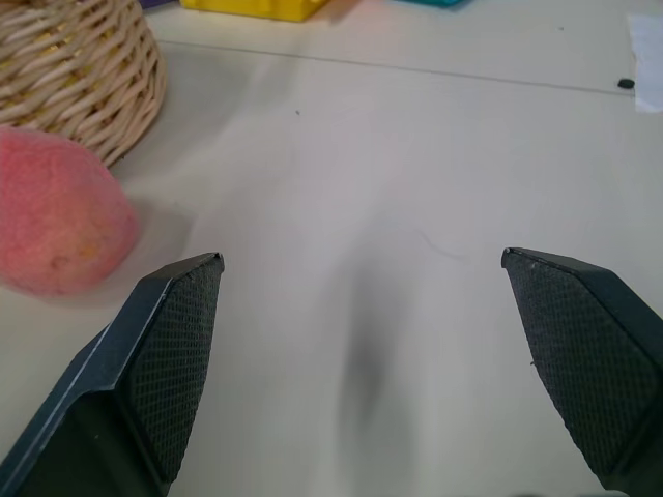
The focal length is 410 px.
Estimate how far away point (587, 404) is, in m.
0.071
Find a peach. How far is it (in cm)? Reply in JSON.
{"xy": [58, 227], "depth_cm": 15.2}
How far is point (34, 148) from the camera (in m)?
0.151
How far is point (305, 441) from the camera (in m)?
0.138
